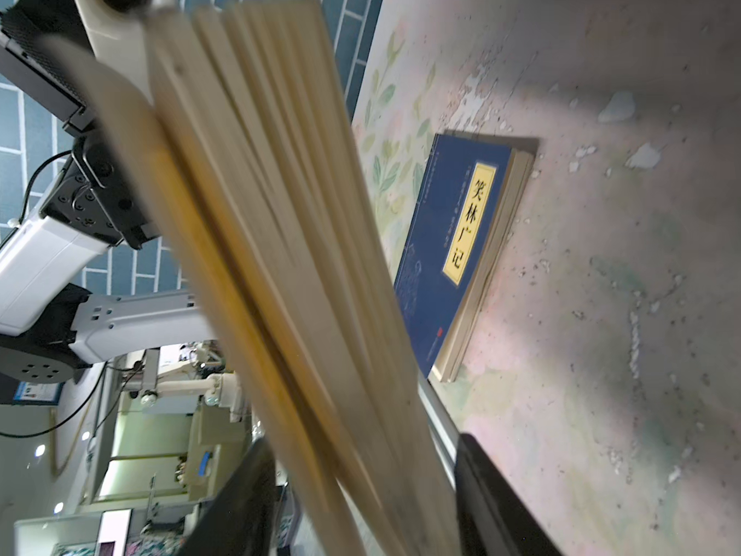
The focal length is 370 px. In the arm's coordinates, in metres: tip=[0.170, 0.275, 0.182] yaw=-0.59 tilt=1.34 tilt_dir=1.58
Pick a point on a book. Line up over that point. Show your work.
Book: at (474, 178)
Where the gripper would land: (725, 446)
Gap right in the image: about -0.089 m
Gap up in the image: about 0.182 m
Image right, in the arm's axes = (cos(yaw), sin(yaw)) = (cos(-0.59), sin(-0.59)) = (0.831, -0.556)
Image up, in the arm's axes = (-sin(yaw), cos(yaw)) = (0.556, 0.831)
Move = gap right * image right + gap up * image up = -0.089 * (0.831, -0.556) + 0.182 * (0.556, 0.831) = (0.027, 0.201) m
New position = tip + move = (0.170, 0.275) + (0.027, 0.201) = (0.197, 0.476) m
Distance to move = sqrt(0.027^2 + 0.201^2) = 0.203 m
Already lined up (within 0.02 m)? 0.203 >= 0.02, so no
